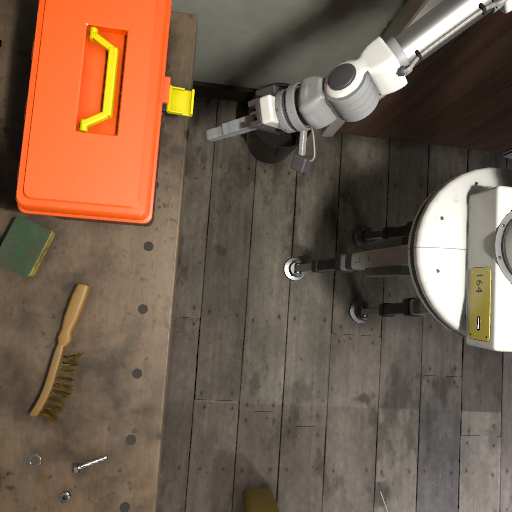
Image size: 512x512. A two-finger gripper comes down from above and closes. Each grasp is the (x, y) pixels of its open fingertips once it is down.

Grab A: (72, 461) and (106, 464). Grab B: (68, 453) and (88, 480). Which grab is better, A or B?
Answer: B

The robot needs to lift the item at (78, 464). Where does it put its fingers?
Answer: [[82, 447], [96, 477]]

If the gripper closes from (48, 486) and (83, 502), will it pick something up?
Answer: Yes

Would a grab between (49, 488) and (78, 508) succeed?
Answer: Yes

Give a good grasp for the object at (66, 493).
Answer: [[54, 490], [75, 502]]

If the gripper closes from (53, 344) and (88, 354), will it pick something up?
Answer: Yes

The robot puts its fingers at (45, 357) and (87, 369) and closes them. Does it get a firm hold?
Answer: Yes

